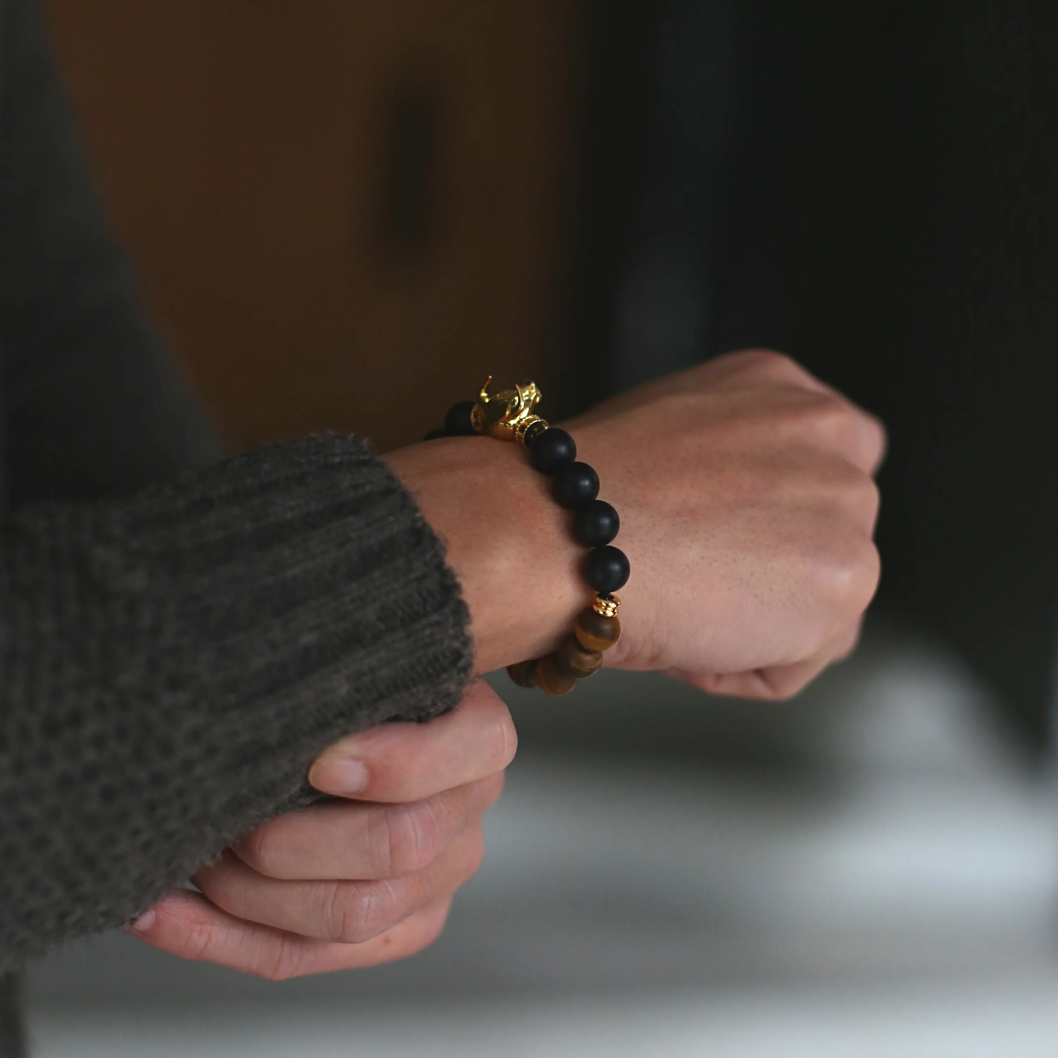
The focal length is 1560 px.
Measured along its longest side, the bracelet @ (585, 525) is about 2.7 inches.
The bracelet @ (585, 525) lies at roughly 13.3 inches from the camera.
